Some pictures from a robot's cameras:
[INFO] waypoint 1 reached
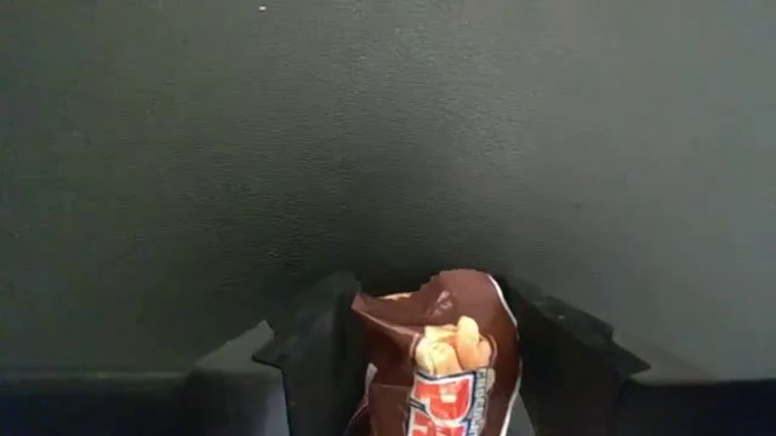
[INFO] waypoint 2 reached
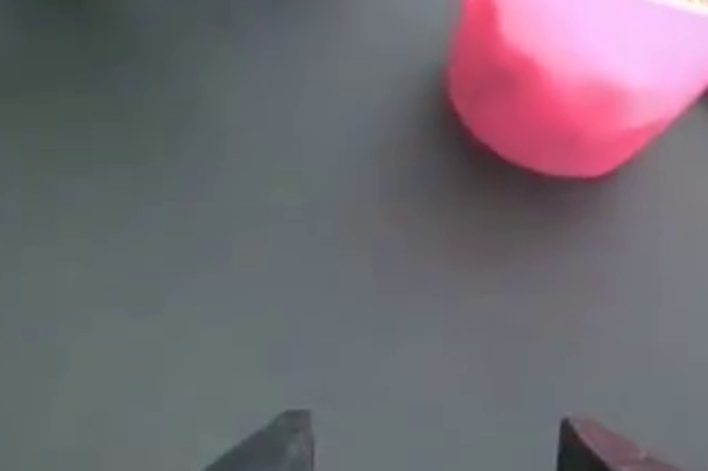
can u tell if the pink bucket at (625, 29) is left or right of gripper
Right

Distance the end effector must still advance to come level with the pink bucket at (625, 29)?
Approx. 17.8cm

